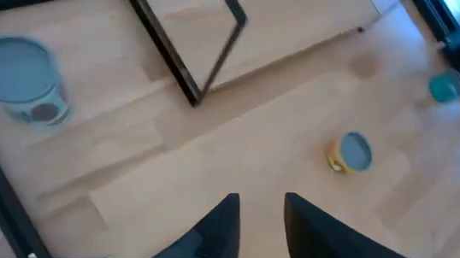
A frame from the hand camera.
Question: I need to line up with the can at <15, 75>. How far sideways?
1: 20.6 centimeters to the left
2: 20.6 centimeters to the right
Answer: 1

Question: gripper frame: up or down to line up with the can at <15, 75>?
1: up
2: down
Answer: 1

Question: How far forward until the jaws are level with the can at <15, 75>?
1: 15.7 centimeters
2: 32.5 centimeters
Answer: 1

